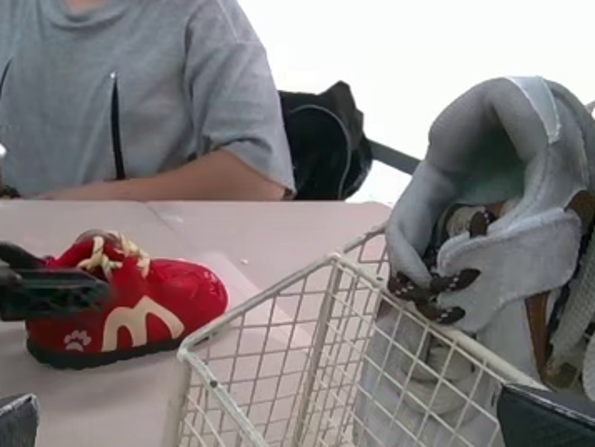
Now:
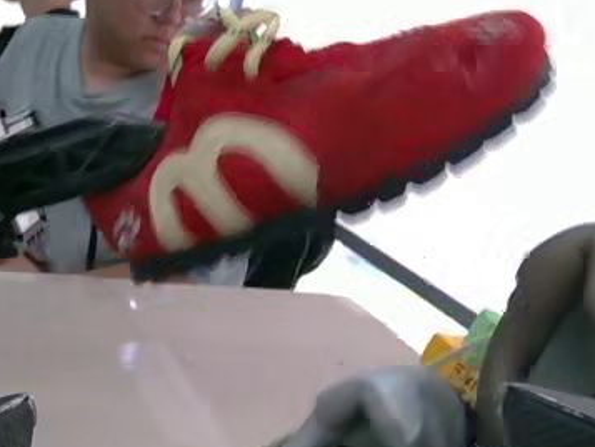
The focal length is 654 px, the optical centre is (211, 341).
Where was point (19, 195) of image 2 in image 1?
moved
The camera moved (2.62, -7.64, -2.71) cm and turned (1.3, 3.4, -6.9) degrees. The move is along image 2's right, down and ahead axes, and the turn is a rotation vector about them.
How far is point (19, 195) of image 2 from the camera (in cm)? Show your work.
Match in image 1: it moved, so can't triangulate
Depth by eye ≈ 27.5 cm
